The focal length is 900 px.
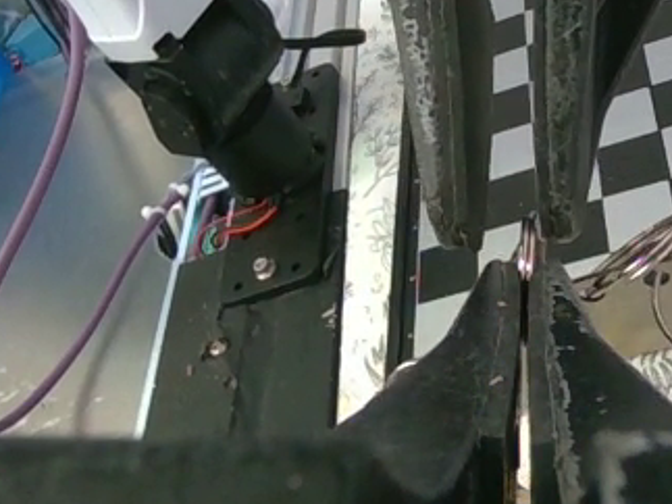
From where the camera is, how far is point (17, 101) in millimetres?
911

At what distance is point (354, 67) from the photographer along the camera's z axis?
2.198 feet

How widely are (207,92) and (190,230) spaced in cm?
14.9

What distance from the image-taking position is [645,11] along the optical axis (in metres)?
0.166

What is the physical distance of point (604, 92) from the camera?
152 millimetres

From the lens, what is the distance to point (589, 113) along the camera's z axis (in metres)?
0.137

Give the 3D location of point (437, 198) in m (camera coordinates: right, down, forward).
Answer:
(0.017, -0.009, 0.146)

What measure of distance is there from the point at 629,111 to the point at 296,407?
24.3cm

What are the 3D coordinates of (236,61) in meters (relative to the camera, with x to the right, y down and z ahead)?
(-0.055, -0.109, 0.530)

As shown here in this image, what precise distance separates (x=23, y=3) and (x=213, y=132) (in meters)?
0.519

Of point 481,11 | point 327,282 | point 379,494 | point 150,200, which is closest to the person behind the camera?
point 379,494

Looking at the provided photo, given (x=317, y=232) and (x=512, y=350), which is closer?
(x=512, y=350)

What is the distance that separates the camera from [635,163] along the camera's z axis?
452mm

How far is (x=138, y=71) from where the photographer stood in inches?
20.49

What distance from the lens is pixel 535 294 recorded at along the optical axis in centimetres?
12.2

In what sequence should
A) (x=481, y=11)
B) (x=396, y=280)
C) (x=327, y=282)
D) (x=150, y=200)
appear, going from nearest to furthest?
(x=481, y=11), (x=396, y=280), (x=327, y=282), (x=150, y=200)

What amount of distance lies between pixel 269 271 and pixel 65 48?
444 mm

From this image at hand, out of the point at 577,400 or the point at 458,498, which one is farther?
the point at 577,400

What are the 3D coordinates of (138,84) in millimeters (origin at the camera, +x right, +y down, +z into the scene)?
(-108, -95, 532)

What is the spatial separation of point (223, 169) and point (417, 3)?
18.08 inches

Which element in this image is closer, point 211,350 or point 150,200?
point 211,350

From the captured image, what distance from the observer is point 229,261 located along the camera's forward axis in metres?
0.597

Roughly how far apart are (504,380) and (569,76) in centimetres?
5.9
